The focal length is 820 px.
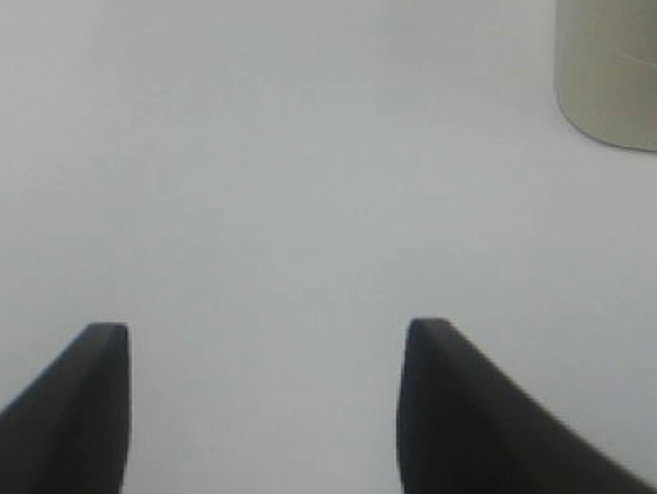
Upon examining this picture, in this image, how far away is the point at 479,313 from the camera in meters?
0.351

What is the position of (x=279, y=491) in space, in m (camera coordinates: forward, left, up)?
(0.319, 0.019, -0.090)

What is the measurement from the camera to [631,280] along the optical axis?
0.359m

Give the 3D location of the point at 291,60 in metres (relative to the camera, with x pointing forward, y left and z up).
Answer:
(0.408, 0.018, 0.094)

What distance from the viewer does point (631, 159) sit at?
38.5 centimetres

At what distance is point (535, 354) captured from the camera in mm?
344

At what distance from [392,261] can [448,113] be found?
0.084 meters

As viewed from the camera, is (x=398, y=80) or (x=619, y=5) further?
(x=398, y=80)

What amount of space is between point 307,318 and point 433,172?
0.091m

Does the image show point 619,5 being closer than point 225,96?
Yes

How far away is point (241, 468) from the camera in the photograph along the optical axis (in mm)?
322

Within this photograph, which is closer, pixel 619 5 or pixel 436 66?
pixel 619 5

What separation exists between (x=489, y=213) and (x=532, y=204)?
0.020 meters

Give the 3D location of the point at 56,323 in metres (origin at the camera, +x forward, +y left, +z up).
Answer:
(0.344, 0.114, -0.032)

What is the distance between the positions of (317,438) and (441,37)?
0.686 feet

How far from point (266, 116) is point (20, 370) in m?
0.159

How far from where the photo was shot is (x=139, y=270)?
35.6 centimetres

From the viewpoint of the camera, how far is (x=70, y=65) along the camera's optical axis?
0.404m

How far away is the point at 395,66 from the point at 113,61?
5.60 inches

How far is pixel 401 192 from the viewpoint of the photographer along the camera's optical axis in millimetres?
376

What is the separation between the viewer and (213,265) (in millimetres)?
358
